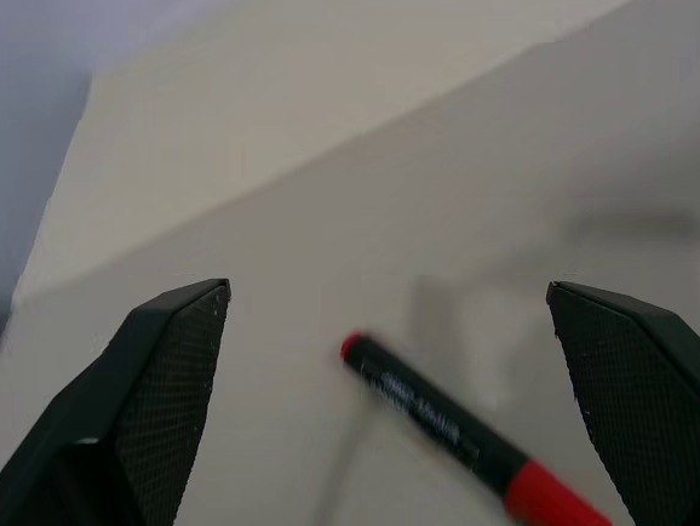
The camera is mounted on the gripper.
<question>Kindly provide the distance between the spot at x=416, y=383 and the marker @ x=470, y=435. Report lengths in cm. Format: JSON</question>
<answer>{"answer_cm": 3}</answer>
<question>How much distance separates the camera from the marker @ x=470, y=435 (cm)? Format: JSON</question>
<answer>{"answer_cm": 18}</answer>
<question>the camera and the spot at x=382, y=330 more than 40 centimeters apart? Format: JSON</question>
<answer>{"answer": false}</answer>
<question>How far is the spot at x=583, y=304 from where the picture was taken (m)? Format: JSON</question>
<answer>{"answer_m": 0.09}</answer>
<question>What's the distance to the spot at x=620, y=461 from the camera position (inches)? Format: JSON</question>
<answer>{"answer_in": 3}</answer>
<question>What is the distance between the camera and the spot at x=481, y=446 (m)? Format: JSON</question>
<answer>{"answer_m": 0.18}</answer>
